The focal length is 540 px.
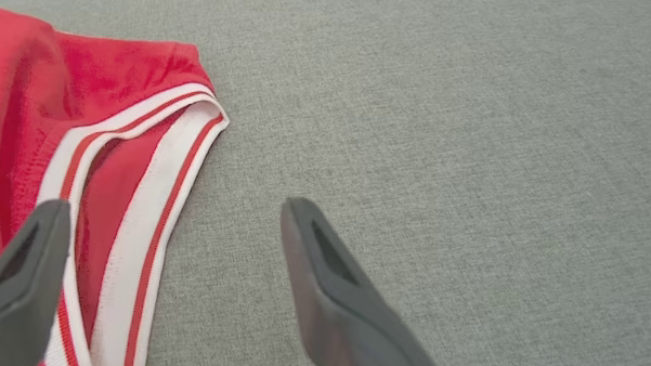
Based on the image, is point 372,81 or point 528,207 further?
point 372,81

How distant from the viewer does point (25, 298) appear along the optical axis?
0.073 metres

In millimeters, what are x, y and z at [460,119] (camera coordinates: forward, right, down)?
(275, 62, -30)

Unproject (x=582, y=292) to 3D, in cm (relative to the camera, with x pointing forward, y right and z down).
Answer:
(22.4, 9.1, 4.0)

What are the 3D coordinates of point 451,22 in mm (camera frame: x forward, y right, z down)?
(333, 71, -94)

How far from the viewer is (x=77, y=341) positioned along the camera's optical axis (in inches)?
6.33

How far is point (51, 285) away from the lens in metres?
0.082

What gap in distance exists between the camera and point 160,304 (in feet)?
0.650

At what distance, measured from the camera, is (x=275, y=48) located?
30.5 cm

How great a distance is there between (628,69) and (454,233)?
6.02 inches

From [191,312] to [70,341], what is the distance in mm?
49

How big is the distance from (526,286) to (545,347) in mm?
23

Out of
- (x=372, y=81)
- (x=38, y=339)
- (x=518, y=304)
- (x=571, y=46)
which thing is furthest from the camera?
(x=571, y=46)

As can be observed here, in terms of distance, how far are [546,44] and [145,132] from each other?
0.226m

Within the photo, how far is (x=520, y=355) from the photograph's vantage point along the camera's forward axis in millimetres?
207

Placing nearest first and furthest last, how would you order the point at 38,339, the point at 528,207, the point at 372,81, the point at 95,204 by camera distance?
the point at 38,339
the point at 95,204
the point at 528,207
the point at 372,81

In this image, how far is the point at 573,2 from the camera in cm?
36.1

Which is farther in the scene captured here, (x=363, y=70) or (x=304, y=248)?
(x=363, y=70)

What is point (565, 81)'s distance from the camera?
0.986 feet

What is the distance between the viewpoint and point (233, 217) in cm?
22.5

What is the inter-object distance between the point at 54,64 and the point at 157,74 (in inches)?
2.33

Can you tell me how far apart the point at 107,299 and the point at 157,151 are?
0.065 metres

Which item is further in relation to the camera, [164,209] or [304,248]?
[164,209]
